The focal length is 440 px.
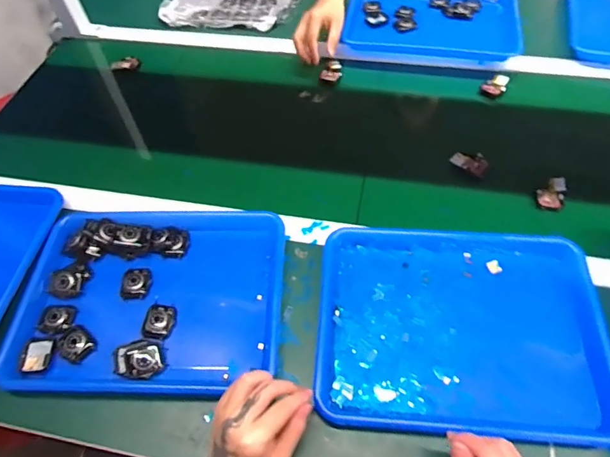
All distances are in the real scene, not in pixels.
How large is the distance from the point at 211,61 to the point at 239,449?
0.734 meters

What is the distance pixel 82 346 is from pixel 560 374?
0.564 meters

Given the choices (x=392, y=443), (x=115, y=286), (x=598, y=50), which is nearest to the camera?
(x=392, y=443)

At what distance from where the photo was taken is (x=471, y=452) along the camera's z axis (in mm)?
381

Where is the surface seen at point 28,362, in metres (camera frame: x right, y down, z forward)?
(-0.333, 0.162, 0.532)

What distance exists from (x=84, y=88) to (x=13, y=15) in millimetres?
634

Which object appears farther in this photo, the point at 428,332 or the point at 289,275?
the point at 289,275

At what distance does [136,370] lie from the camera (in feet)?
1.682

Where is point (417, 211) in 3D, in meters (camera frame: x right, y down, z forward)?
(0.177, -0.026, 0.689)

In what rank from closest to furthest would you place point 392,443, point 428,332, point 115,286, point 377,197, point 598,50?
point 392,443, point 428,332, point 115,286, point 377,197, point 598,50

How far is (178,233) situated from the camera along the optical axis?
622 millimetres

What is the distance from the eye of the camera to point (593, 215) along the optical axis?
608mm

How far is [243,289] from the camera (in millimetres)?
581

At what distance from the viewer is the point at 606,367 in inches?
19.16

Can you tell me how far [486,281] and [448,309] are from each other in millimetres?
65

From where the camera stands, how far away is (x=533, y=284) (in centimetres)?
55.6

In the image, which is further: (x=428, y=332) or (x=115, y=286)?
(x=115, y=286)

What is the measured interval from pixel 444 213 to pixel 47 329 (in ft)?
1.896

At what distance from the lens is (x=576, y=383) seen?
1.592 feet

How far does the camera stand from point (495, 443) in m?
0.386

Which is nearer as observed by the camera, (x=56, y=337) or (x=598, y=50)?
(x=56, y=337)

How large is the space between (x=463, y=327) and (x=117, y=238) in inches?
18.35

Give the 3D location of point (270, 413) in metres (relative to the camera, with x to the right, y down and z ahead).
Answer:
(-0.033, 0.176, 0.420)
